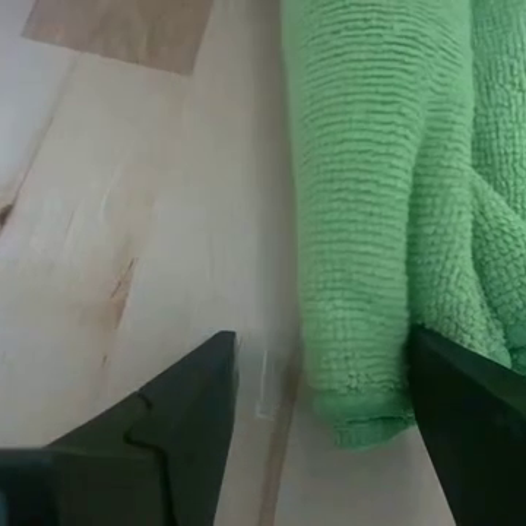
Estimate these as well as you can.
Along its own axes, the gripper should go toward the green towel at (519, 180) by 4.6 cm right and 3.6 cm up.
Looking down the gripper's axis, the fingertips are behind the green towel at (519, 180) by 1.4 cm.
